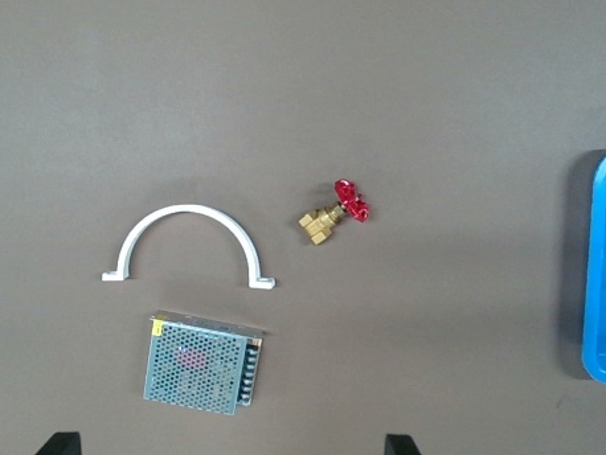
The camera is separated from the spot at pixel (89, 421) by 0.614 m.
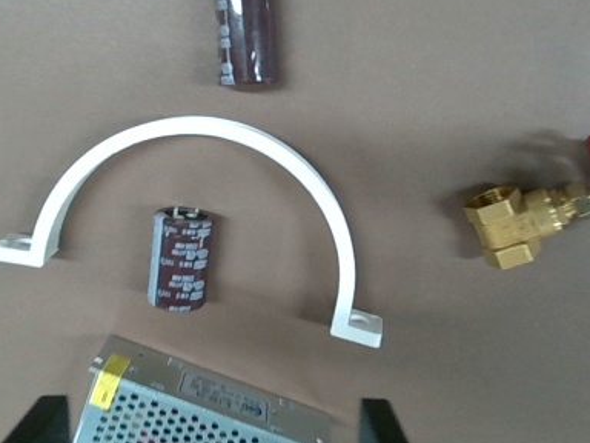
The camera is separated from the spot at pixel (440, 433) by 0.339 m.
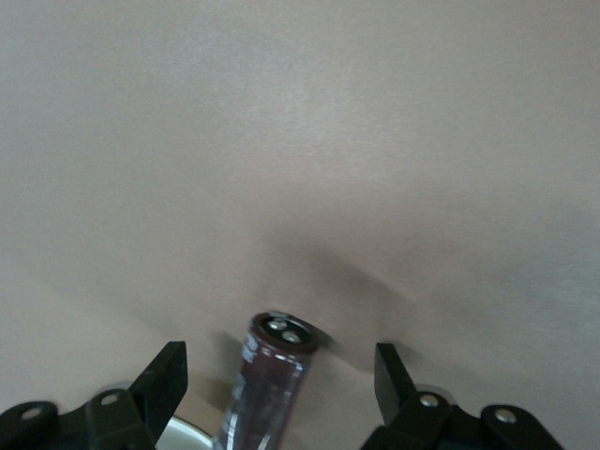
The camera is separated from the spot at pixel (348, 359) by 0.158 m.
